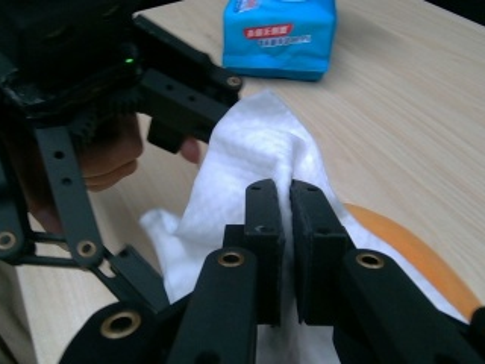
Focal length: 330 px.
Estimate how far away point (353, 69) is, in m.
0.376
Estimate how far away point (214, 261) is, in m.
0.068
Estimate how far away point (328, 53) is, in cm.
32.7
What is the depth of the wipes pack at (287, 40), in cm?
32.7
